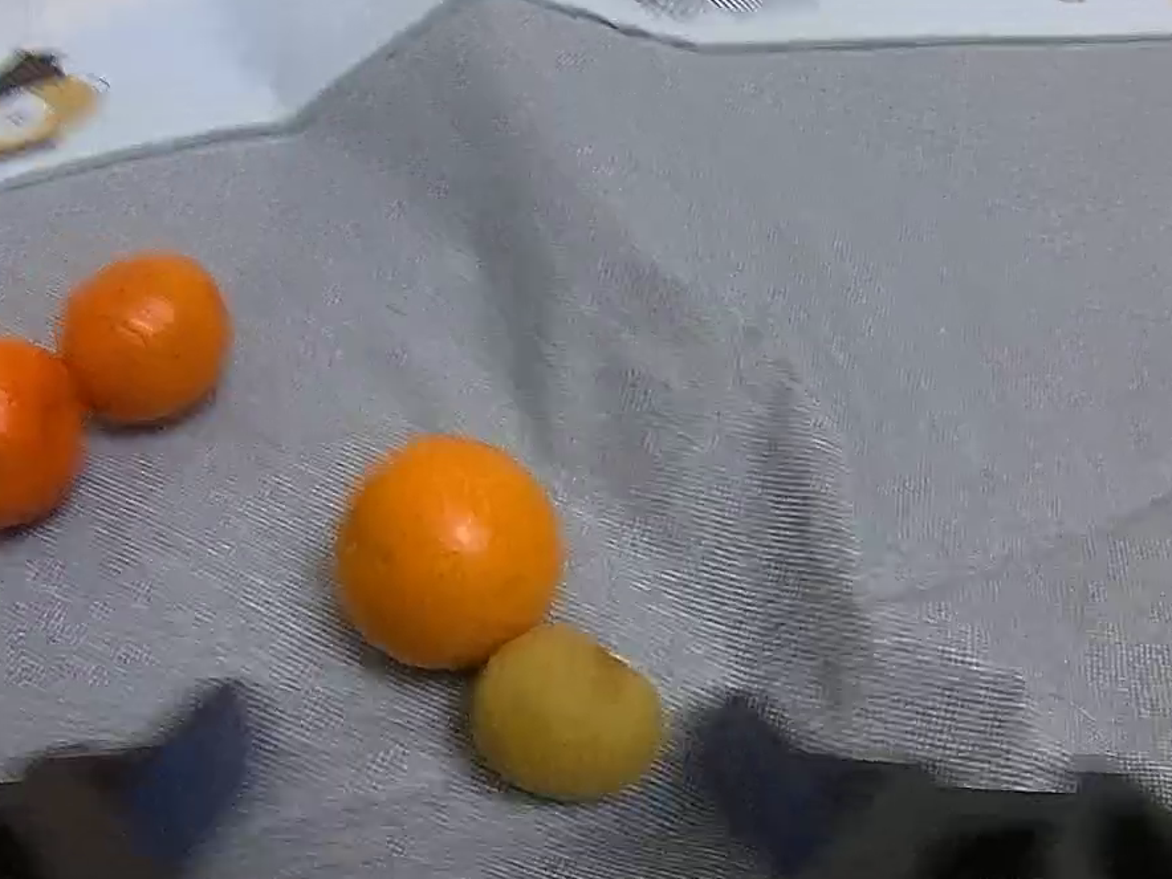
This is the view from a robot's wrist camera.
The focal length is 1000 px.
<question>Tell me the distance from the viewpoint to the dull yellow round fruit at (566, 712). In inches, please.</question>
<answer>5.6 inches</answer>
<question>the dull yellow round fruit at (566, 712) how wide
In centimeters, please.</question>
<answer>2.9 centimeters</answer>
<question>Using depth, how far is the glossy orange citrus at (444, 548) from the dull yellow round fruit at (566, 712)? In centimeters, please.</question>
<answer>3.1 centimeters</answer>
